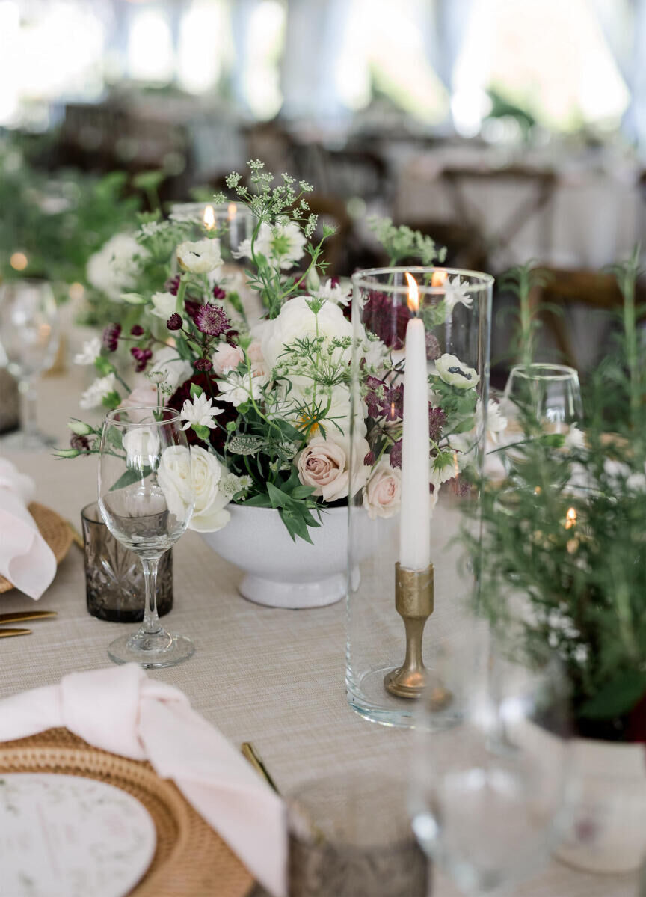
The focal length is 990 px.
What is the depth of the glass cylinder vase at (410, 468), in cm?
66.4
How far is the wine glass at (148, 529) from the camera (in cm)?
71.4
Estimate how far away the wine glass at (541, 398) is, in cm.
93.0
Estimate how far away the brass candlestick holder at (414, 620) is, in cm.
66.9
